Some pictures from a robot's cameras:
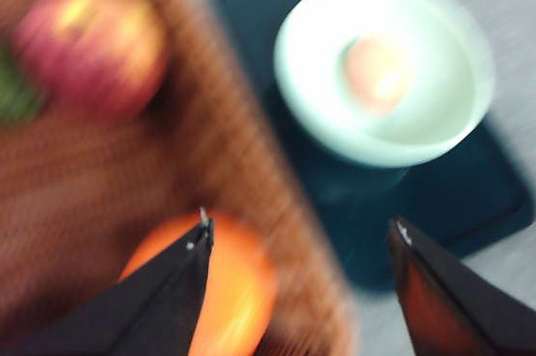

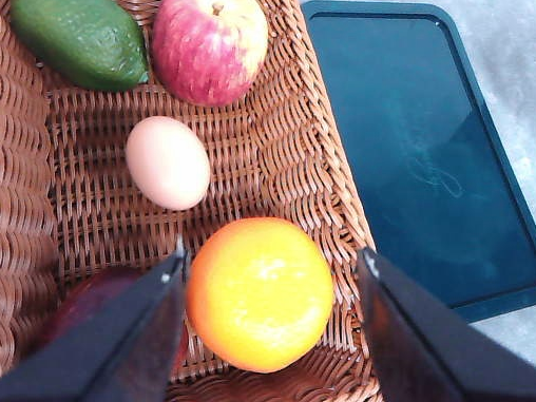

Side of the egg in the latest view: left.
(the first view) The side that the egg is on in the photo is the right.
